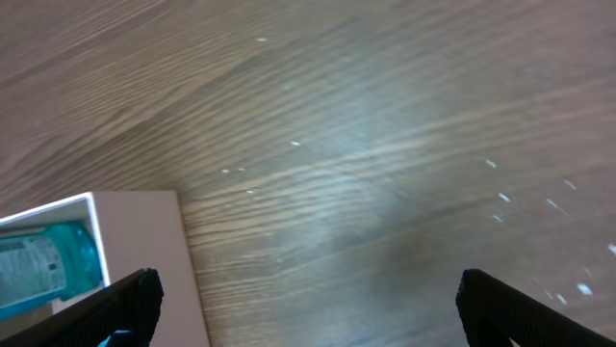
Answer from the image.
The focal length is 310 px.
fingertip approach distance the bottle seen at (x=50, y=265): 15.2 centimeters
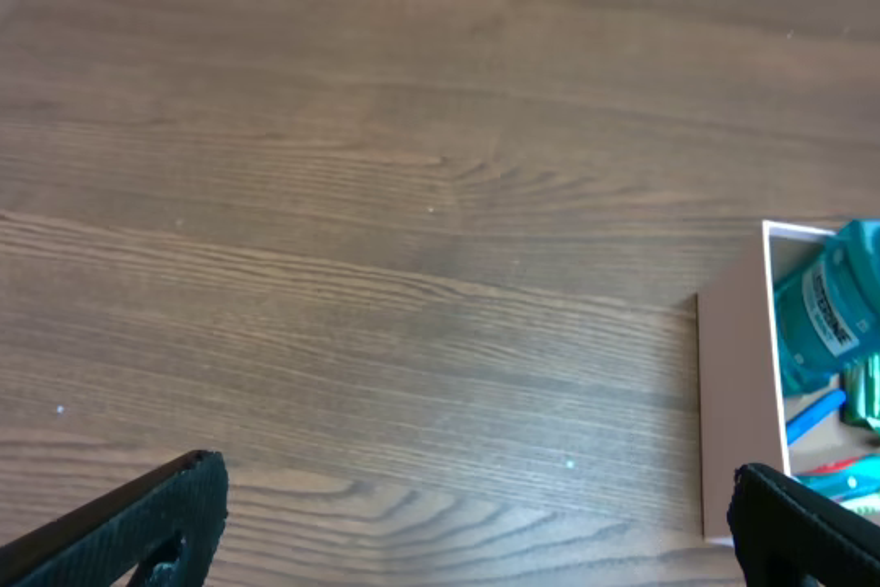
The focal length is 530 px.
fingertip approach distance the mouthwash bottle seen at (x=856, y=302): 18.2 centimeters
